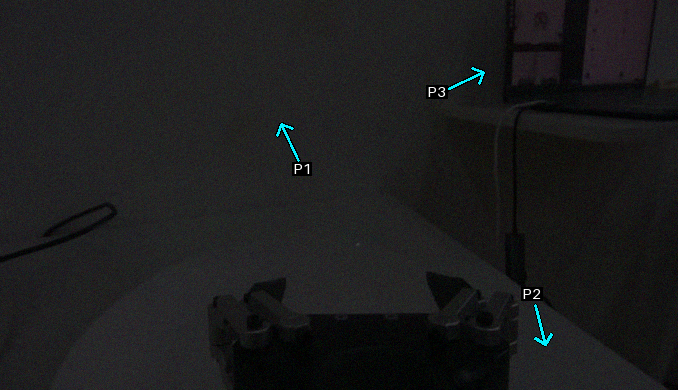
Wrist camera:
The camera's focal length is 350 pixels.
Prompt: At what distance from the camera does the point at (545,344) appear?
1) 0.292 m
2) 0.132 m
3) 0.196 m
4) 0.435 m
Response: 1) 0.292 m

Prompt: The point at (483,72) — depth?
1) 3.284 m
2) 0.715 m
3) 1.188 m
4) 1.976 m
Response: 2) 0.715 m

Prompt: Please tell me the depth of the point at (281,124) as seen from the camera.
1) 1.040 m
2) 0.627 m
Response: 2) 0.627 m

